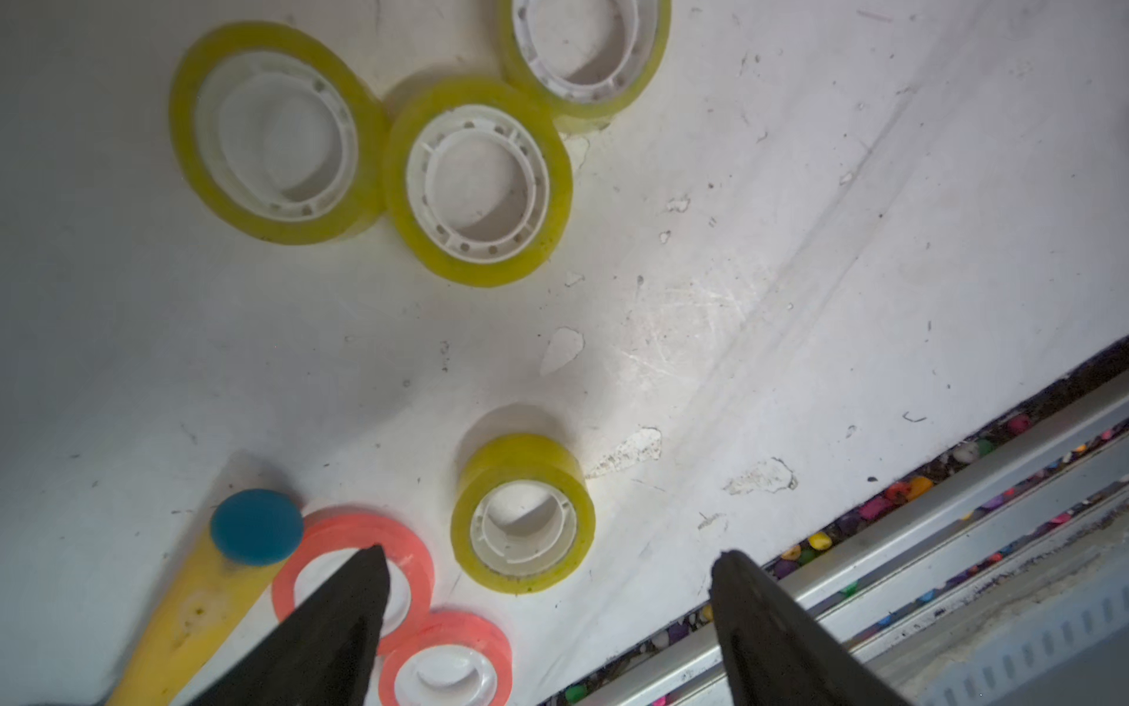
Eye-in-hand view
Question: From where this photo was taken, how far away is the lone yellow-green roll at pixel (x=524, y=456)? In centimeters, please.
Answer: Approx. 12.8 centimeters

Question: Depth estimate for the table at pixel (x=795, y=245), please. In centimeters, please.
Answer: Approx. 13.4 centimeters

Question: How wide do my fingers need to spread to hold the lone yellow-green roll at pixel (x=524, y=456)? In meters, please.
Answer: Approx. 0.046 meters

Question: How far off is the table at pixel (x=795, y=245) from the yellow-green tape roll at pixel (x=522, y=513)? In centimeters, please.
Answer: Approx. 13.2 centimeters

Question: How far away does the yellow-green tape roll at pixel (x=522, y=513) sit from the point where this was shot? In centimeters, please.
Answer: Approx. 15.0 centimeters

